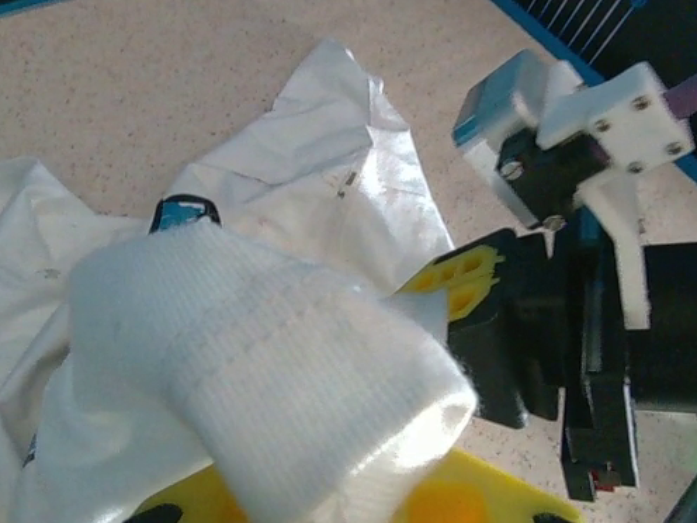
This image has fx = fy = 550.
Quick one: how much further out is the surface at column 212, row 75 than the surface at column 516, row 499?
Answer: ~46.9 cm
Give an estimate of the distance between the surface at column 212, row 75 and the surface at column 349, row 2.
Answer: ~20.8 cm
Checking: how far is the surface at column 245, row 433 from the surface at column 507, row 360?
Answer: ~14.0 cm
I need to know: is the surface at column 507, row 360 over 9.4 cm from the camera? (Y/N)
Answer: Y
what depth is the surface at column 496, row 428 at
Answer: ~42.3 cm
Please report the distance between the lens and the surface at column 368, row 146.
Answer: ~46.0 cm
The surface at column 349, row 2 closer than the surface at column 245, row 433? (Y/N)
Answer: N
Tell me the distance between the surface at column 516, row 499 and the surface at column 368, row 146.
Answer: ~41.5 cm
